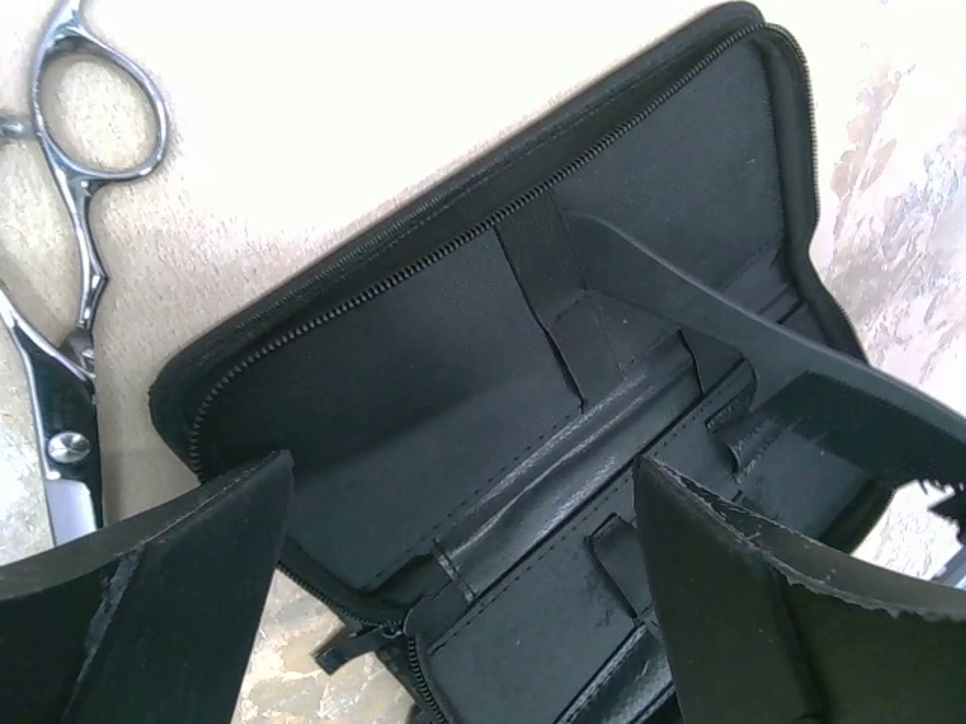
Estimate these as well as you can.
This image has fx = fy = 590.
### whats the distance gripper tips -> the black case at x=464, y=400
around 3.0 centimetres

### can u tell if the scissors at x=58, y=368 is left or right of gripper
left

